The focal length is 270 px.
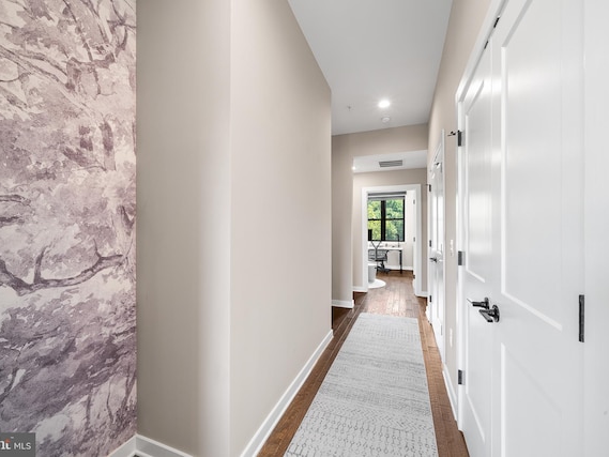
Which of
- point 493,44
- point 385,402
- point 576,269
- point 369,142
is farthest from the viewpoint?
point 369,142

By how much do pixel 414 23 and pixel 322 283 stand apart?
92.0 inches

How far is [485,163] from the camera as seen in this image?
1199 mm

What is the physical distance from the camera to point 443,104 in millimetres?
2358

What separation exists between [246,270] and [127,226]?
688mm

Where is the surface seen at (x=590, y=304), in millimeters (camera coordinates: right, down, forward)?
(561, 149, 528)

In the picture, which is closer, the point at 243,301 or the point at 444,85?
the point at 243,301

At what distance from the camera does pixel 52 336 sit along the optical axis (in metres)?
1.15

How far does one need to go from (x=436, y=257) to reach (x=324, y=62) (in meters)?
2.39

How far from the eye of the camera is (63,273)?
1.18 metres

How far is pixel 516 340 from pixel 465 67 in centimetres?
148

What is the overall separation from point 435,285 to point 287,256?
2109 millimetres

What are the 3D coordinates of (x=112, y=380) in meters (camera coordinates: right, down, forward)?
(-0.98, 0.78, 1.37)

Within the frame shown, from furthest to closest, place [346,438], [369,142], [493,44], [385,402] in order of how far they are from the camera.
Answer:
[369,142] → [385,402] → [346,438] → [493,44]

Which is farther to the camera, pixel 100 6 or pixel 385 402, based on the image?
pixel 385 402

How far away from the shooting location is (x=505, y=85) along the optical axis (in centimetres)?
97

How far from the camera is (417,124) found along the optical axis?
13.1 feet

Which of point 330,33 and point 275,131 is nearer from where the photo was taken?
point 275,131

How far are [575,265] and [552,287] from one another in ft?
0.40

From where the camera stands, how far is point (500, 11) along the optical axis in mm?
1012

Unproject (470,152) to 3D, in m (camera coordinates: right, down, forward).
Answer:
(0.91, -0.42, 1.47)

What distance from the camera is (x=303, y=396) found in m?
1.99

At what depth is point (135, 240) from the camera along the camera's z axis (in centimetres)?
148
